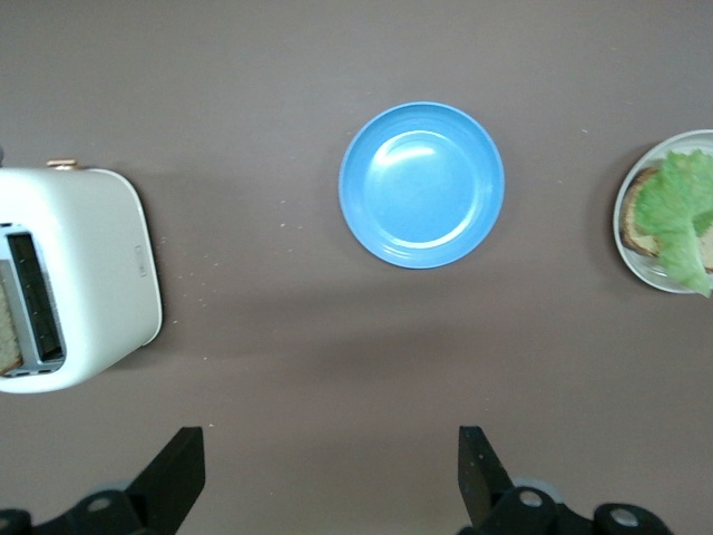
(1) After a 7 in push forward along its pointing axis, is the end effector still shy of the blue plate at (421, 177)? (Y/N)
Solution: Y
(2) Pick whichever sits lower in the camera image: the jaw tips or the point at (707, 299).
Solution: the jaw tips
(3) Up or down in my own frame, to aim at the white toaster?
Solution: up
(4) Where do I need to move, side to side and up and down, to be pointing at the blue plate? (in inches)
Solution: right by 3.4 in, up by 5.8 in
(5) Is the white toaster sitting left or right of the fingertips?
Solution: left
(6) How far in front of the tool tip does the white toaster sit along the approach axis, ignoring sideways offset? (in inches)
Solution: approximately 10.1 in
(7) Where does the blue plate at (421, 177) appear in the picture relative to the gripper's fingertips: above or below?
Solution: above
